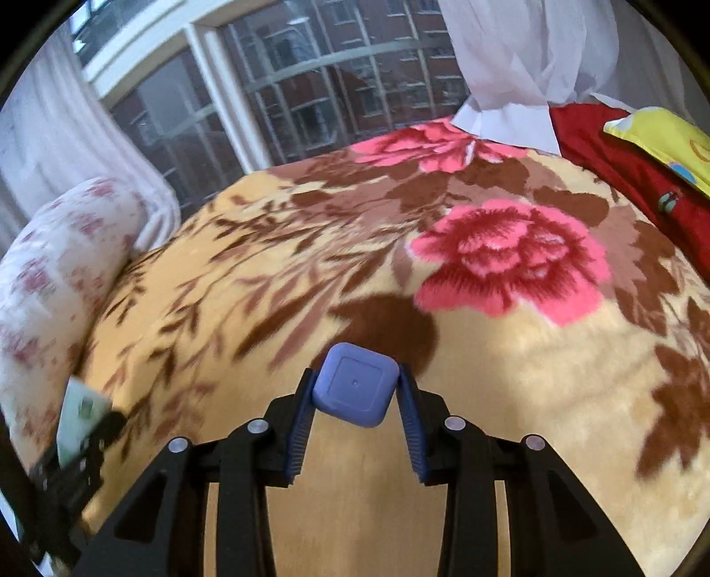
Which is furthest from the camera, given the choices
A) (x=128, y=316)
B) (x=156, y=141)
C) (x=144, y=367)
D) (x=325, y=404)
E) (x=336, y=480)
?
(x=156, y=141)

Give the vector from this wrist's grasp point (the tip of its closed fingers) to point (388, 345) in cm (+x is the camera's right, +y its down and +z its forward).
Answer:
(2.2, -1.0, 6.7)

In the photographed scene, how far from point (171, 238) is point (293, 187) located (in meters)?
0.300

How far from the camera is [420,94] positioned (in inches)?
18.36

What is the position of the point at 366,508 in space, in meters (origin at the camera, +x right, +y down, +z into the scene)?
(0.005, 0.110, 0.121)

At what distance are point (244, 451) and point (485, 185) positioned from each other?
36.1cm

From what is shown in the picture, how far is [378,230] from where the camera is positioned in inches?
11.21

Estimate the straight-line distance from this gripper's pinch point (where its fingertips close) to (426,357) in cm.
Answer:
6.9

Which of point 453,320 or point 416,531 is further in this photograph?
point 453,320

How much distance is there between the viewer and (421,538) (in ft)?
0.324

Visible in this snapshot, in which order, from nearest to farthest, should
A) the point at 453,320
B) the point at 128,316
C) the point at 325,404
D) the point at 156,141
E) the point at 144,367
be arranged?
the point at 325,404, the point at 453,320, the point at 144,367, the point at 128,316, the point at 156,141

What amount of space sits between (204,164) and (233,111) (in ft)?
0.775

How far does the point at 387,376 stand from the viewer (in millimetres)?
102

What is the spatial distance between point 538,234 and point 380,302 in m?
0.172

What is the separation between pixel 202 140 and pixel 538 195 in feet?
2.322

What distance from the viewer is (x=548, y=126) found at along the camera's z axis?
289 millimetres

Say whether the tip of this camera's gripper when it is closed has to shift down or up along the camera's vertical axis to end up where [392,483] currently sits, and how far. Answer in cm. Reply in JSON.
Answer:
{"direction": "down", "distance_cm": 6.1}

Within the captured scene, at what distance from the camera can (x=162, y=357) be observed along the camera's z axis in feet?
0.783

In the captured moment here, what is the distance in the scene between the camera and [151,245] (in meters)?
0.476

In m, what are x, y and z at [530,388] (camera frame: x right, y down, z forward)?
(0.108, 0.050, 0.140)

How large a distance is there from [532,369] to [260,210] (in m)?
0.418

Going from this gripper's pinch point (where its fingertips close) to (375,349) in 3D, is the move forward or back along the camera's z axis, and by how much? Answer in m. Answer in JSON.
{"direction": "forward", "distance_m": 0.067}

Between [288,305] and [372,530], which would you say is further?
[288,305]

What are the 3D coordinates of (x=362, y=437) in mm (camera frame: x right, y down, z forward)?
(3, 80, 155)

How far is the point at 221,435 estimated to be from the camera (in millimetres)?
175

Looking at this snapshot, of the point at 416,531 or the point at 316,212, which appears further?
the point at 316,212

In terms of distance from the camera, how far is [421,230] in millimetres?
265
